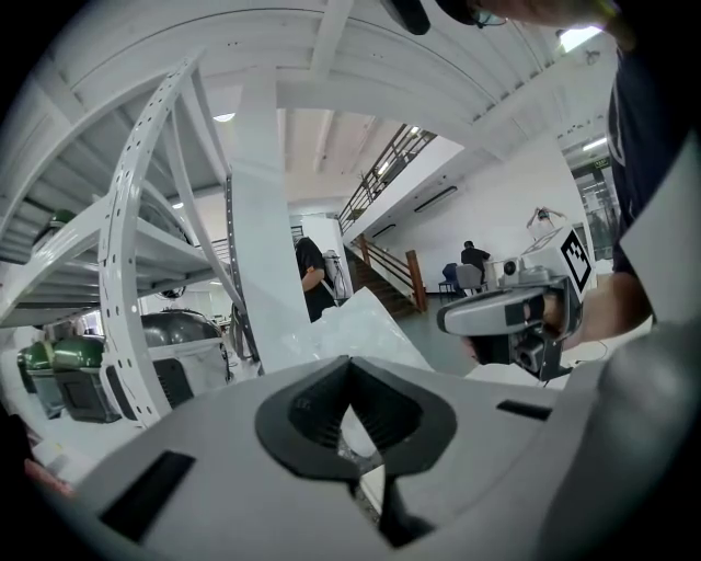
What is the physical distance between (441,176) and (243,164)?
12.132 feet

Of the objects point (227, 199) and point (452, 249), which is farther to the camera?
point (452, 249)

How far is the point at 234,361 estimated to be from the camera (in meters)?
0.59

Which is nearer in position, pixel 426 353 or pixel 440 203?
pixel 426 353

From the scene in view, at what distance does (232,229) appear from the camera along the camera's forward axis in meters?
0.57

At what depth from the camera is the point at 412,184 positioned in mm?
2808

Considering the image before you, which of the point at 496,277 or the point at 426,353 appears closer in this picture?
the point at 426,353

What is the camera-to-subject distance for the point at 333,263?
1.32m

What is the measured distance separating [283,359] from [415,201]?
446.3cm

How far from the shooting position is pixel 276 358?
1.793 ft

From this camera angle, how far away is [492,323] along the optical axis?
114mm

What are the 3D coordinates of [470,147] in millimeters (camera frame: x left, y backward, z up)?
(-1646, -1632, 1828)

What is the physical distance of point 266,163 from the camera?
1.880 feet

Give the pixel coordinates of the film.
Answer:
(357, 330)

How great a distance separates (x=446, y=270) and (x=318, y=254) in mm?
3830

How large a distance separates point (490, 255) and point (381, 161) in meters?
3.75

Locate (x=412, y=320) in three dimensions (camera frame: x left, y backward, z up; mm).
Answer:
(-1180, -3089, -852)

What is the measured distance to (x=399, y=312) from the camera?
11.265ft
